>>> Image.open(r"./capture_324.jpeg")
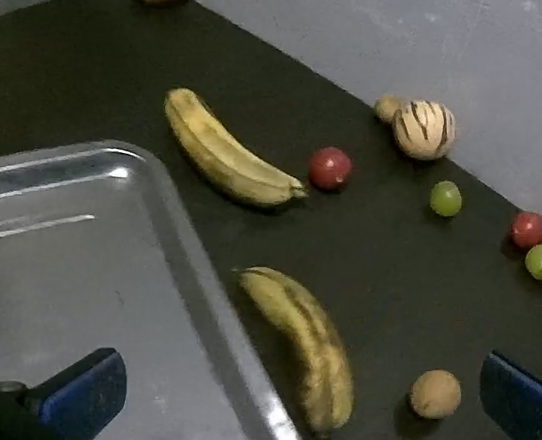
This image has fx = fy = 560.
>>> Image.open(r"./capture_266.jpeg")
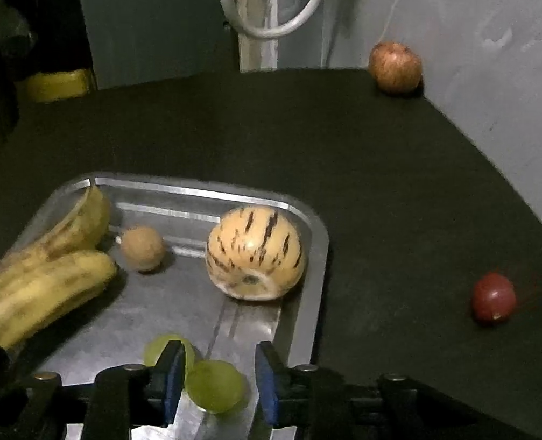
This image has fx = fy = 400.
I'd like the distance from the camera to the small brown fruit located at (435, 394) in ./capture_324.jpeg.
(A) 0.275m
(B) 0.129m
A

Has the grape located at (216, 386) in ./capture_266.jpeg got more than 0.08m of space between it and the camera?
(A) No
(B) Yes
B

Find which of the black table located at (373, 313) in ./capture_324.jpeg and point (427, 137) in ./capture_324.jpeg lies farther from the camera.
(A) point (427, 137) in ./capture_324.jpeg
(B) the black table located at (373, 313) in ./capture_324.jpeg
A

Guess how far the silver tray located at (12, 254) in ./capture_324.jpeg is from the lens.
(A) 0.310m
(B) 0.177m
A

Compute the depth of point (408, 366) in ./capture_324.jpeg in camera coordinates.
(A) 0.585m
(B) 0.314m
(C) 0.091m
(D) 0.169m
B

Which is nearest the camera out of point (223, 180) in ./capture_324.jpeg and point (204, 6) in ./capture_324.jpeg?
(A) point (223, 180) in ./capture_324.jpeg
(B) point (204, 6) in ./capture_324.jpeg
A

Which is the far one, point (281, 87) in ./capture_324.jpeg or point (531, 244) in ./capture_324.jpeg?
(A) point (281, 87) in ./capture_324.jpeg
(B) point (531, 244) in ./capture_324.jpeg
A

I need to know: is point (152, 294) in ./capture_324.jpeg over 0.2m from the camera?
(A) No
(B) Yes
B

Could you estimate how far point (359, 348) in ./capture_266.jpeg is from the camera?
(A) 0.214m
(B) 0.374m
A

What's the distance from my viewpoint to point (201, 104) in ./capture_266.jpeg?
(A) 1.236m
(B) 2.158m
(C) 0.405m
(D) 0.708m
C

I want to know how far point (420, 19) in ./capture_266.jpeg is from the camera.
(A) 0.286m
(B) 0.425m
B

